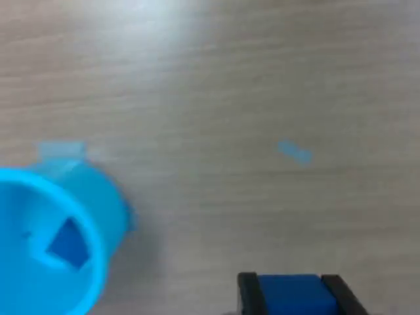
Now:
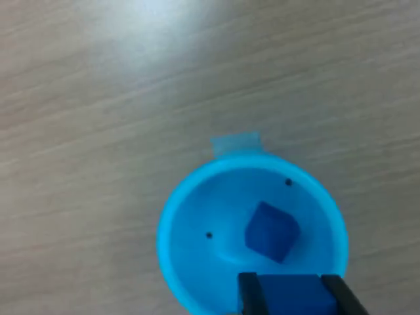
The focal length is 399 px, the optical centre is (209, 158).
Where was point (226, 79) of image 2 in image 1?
[56, 87]
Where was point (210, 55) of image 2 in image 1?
[43, 61]
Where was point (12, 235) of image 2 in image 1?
out of view
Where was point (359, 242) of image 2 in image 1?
[169, 263]
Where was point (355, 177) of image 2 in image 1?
[171, 201]
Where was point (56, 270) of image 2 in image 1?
out of view
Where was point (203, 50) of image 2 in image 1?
[36, 54]
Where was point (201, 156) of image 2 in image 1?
[27, 158]
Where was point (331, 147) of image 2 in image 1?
[151, 169]
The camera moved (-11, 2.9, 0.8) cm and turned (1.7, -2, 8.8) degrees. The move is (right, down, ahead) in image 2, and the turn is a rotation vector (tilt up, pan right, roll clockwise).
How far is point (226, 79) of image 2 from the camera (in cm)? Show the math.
Match in image 1: (56, 87)
Lens distortion: small
Corrected for the turn = (56, 87) rotated by (-1.7, 2, -8.8) degrees = (64, 123)
Shift in x = 64 − 226 = -162 px
Pixels from centre = 64 − 209 = -145 px
Depth = (focal length × move right − pixels from centre × move ahead) / shift = (399 × (-11) − (-145) × 0.8) / (-162) = (-4389 − (-116)) / (-162) = -4273 / (-162) = 26.4 cm
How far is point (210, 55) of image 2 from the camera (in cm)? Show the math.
Match in image 1: (43, 61)
Lens distortion: small
Corrected for the turn = (43, 61) rotated by (-1.7, 2, -8.8) degrees = (48, 100)
Shift in x = 48 − 210 = -162 px
Pixels from centre = 48 − 209 = -161 px
Depth = (focal length × move right − pixels from centre × move ahead) / shift = (399 × (-11) − (-161) × 0.8) / (-162) = (-4389 − (-128.8)) / (-162) = -4260.2 / (-162) = 26.3 cm
